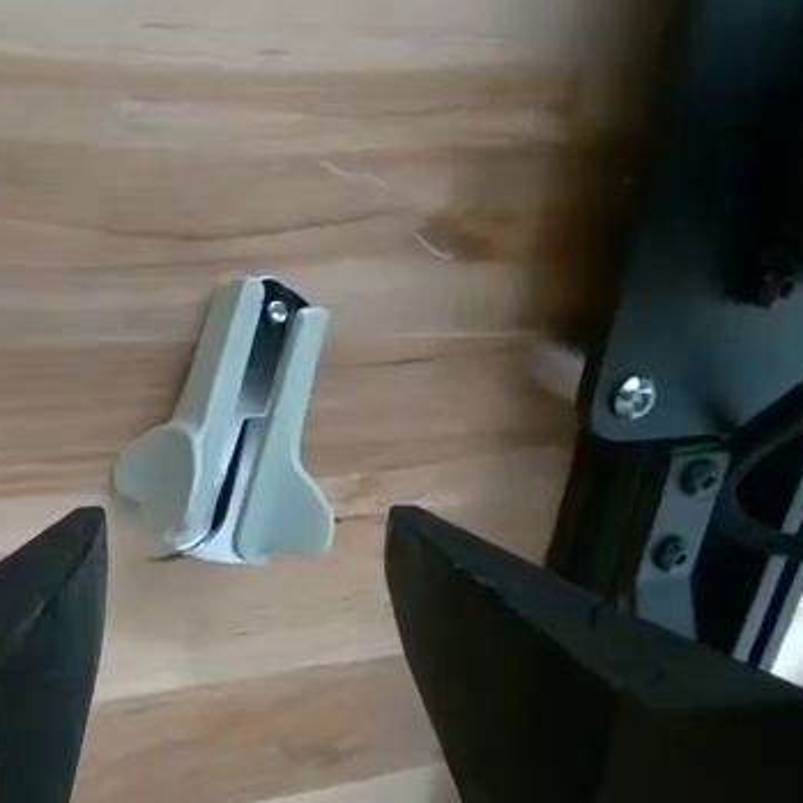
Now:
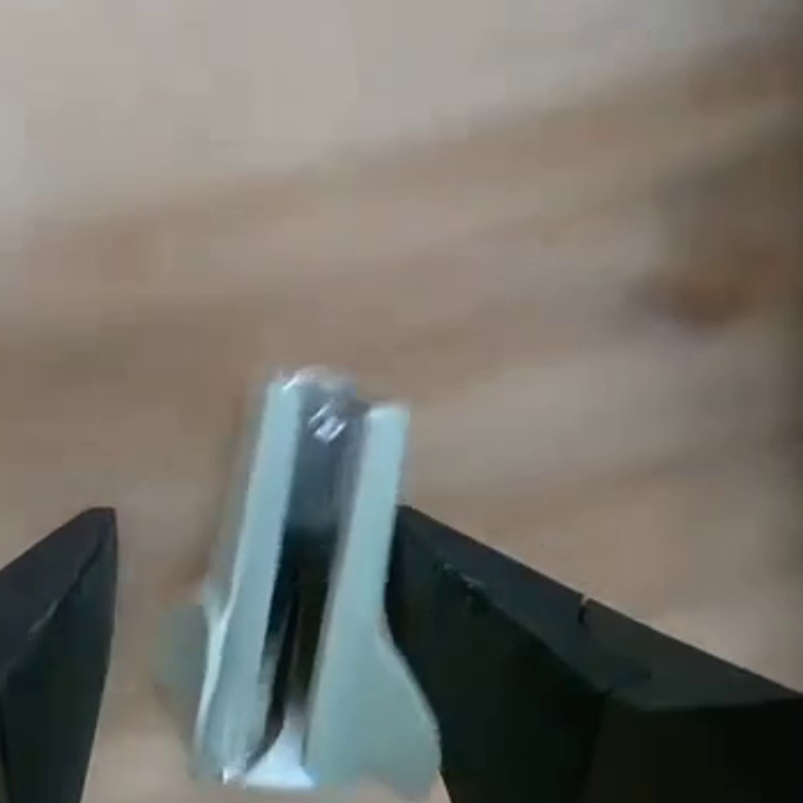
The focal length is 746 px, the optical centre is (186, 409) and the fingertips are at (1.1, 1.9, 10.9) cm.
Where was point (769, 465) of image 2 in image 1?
[490, 367]
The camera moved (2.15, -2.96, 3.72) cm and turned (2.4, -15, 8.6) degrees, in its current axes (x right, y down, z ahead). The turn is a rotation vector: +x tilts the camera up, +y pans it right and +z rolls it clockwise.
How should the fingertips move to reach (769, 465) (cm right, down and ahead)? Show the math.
In image 1: (490, 367)
Lens distortion: small
With the camera's turn undone = (490, 367) rotated by (-2.4, 15, -8.6) degrees = (740, 326)
Shift in y = 326 - 465 = -139 px
Pixels from centre = 326 - 409 = -83 px
Depth = (focal length * move down - pixels from centre * move ahead) / shift = (746 * (-2.96) - (-83) * 3.72) / (-139) = (-2208.16 - (-308.76)) / (-139) = -1899.4 / (-139) = 13.7 cm
Right of the camera ≈ 10.9 cm
Down from the camera ≈ 1.1 cm
From the fingertips = (right, down, depth) - fingertips = (10.9, 1.1, 13.7) - (1.1, 1.9, 10.9) = (9.8, -0.8, 2.8) cm
Is that point where the fingertips would close? no
